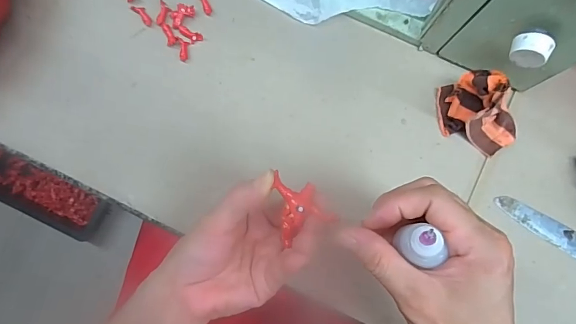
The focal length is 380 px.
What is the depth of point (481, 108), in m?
0.298
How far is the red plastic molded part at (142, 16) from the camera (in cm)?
34.4
